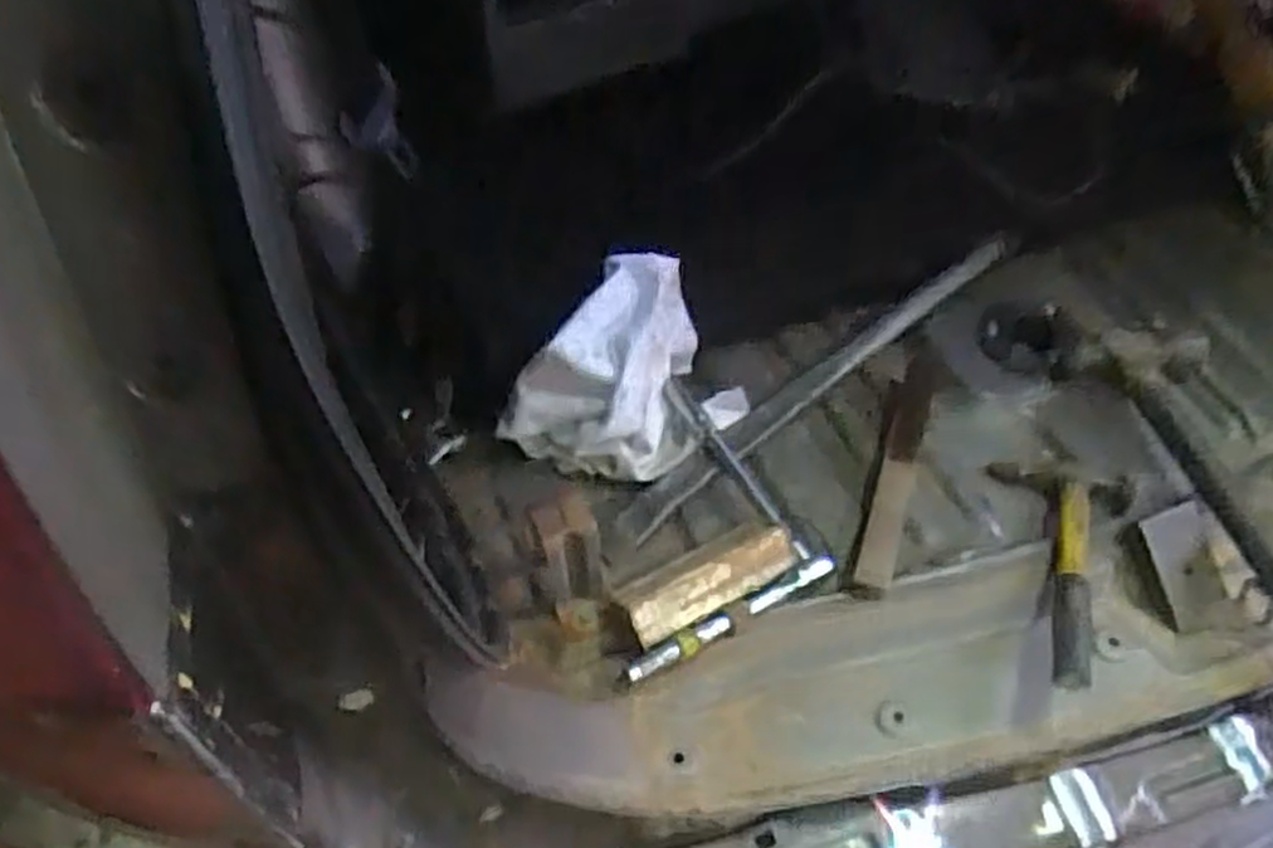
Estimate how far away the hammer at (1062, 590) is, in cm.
71.9
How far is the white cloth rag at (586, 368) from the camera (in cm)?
82.8
